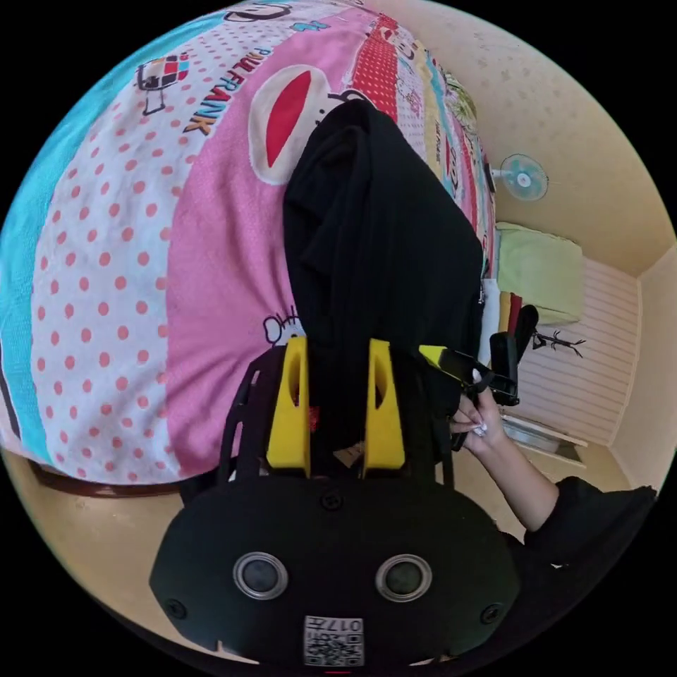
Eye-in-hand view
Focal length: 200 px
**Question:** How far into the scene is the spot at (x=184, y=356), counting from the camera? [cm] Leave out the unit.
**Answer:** 11.6

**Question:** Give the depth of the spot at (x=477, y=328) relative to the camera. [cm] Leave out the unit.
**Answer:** 66.9

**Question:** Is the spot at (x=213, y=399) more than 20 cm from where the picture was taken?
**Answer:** no

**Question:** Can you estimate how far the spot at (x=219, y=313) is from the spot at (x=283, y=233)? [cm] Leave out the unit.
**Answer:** 8.3

